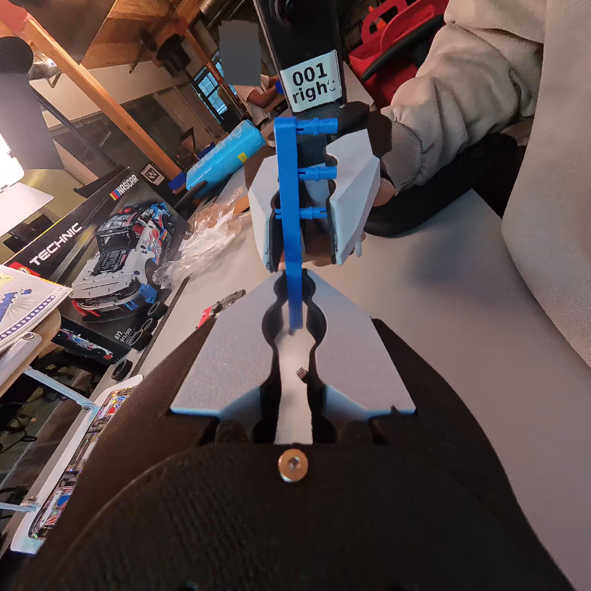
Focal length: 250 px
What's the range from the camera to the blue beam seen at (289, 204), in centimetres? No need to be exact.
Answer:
approx. 10 centimetres
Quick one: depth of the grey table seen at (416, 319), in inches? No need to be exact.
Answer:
approx. 8 inches
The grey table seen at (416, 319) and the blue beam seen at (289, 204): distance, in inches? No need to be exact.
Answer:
approx. 6 inches
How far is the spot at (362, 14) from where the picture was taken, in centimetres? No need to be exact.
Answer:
approx. 382 centimetres
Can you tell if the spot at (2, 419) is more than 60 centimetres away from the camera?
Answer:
yep
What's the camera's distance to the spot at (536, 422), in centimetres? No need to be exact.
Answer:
approx. 13 centimetres
